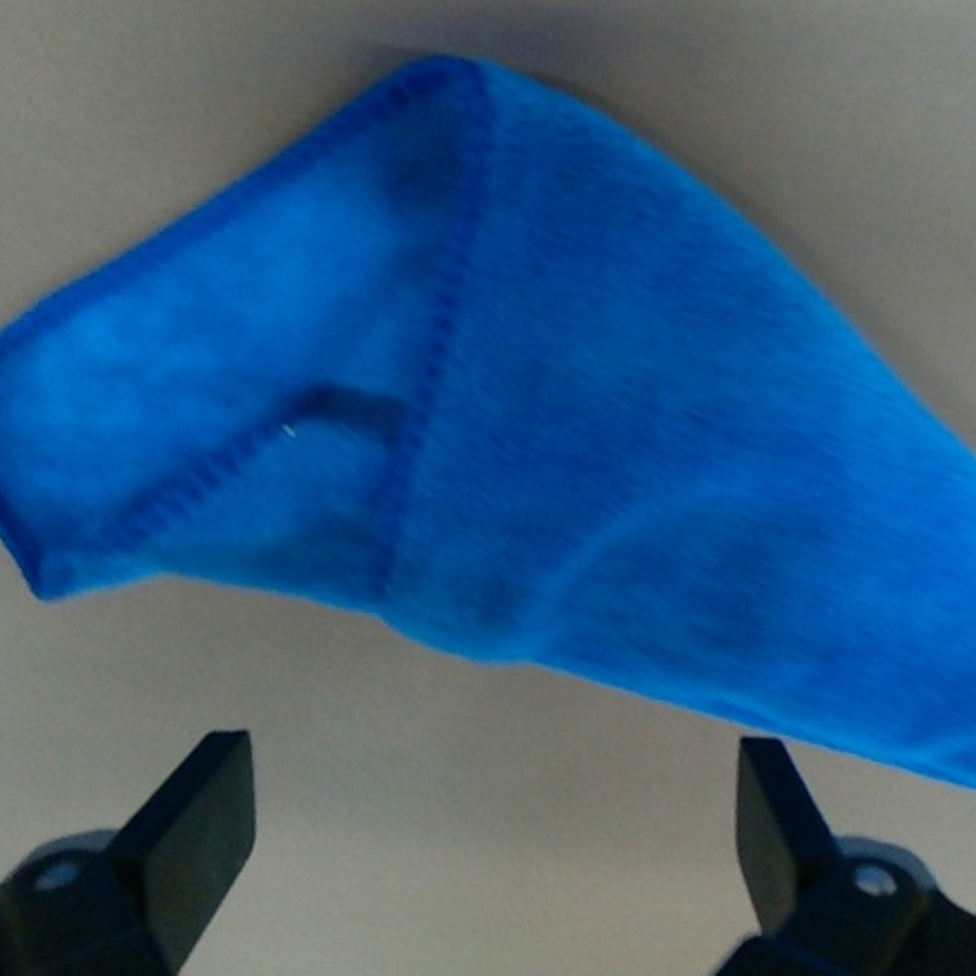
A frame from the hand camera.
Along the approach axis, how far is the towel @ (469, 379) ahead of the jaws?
~1.8 centimetres
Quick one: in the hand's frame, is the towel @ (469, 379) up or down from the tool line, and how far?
7.1 centimetres up
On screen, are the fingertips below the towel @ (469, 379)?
yes
